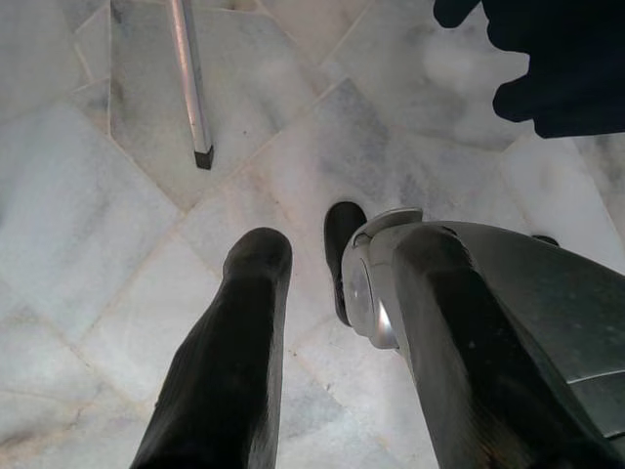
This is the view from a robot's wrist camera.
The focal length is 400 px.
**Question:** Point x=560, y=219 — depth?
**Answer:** 605 mm

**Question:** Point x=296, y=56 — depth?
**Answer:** 580 mm

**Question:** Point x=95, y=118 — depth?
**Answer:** 577 mm

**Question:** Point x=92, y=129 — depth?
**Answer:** 579 mm

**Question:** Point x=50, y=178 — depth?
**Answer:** 583 mm

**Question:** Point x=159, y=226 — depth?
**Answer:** 589 mm

